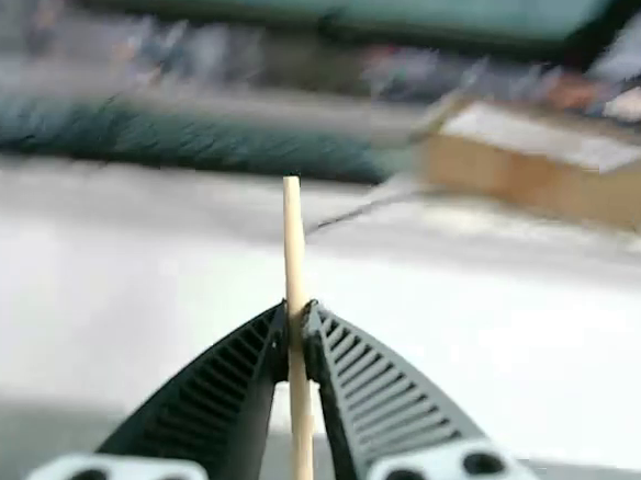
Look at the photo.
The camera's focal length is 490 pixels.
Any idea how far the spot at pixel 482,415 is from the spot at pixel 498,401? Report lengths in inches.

0.9 inches

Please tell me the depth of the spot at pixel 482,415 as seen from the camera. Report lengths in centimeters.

49.7 centimeters

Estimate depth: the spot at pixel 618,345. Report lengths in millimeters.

451 millimeters

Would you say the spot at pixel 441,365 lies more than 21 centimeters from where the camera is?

Yes

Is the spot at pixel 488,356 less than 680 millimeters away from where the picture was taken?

Yes

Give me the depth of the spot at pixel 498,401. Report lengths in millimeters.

489 millimeters

